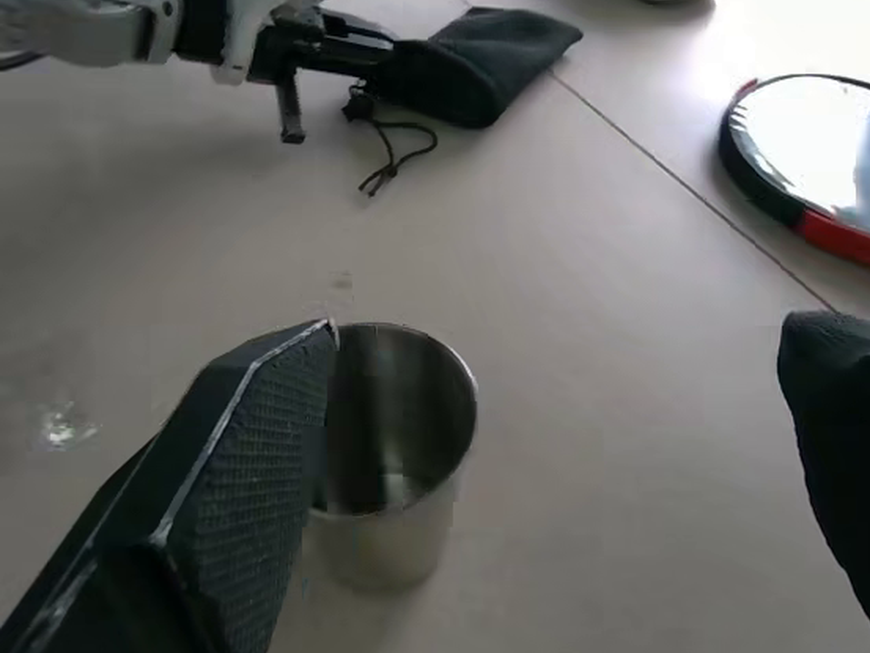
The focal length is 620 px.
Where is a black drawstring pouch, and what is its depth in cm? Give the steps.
Position in the image: (460, 76)
Endpoints: (428, 39), (481, 128)
Size in pixels = √((481 − 428)² + (128 − 39)²) = 104 px
Actual size ≈ 6.6 cm
Depth = focal length × actual size ÷ size in pixels = 620 × 6.6 ÷ 104 = 39.3 cm
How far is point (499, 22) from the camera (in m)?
0.479
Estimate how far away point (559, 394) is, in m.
0.268
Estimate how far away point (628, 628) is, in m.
0.207
